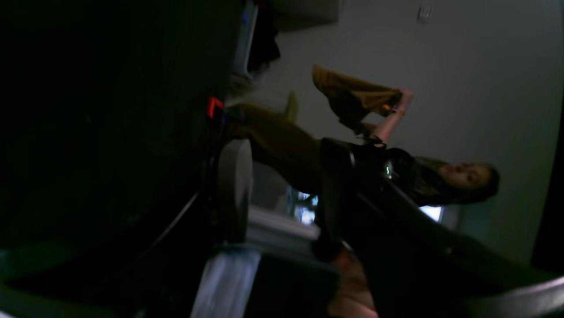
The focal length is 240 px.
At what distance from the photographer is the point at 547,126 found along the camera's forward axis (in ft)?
5.138

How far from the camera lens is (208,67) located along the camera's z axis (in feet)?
1.226

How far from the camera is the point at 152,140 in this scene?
0.940ft

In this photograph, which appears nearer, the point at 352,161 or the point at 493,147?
the point at 352,161

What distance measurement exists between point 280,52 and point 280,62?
69 mm

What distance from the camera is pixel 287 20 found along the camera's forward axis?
173.8cm

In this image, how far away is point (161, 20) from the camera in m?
0.260

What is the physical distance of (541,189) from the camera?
5.142 feet

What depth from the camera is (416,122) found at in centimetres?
164.4

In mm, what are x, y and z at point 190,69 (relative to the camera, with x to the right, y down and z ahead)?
(-126, -122, 329)

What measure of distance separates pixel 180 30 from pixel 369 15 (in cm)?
178.4

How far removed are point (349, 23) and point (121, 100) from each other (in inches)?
71.84

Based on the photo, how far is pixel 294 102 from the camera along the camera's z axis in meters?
1.515

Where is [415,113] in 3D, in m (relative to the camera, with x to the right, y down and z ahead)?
(0.905, -0.311, 1.645)

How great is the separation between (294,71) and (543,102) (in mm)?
1678

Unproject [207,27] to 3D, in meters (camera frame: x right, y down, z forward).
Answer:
(-0.108, -0.189, 0.346)

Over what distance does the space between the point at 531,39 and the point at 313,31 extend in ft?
4.790

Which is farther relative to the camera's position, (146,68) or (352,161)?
(146,68)

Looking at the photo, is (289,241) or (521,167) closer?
(289,241)

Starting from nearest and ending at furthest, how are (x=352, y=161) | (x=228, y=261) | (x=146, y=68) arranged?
(x=352, y=161) → (x=146, y=68) → (x=228, y=261)

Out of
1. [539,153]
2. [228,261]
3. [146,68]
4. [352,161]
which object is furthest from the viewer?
[539,153]

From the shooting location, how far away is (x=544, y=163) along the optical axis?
156.6 cm

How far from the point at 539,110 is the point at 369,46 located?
1196mm
